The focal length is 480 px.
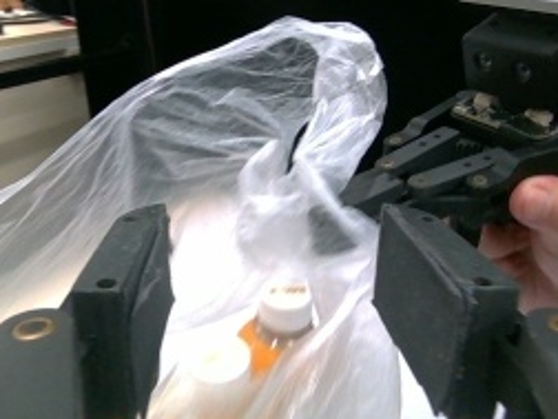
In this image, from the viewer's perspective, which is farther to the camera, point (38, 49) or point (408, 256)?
point (38, 49)

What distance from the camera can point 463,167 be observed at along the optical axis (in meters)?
0.21

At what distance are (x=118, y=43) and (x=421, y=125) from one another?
4.520ft

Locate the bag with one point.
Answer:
(202, 198)

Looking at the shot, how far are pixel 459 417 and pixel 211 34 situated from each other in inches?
60.54

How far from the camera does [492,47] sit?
21.2cm

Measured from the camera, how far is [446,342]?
0.08m

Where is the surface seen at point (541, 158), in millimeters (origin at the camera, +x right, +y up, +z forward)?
(106, 21, 208)

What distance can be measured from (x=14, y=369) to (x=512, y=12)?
231 millimetres

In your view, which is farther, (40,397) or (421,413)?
(421,413)

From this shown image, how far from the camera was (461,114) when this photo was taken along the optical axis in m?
0.24

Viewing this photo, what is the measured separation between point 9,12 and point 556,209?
225.8cm

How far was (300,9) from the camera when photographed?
1294mm

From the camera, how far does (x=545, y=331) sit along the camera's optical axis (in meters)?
0.07

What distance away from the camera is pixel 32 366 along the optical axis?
2.34 inches

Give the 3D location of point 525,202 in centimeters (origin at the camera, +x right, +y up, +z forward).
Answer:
(10.0, 0.3, 20.7)

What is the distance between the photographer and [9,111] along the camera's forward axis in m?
1.47

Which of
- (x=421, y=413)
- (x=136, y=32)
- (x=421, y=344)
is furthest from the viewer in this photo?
(x=136, y=32)
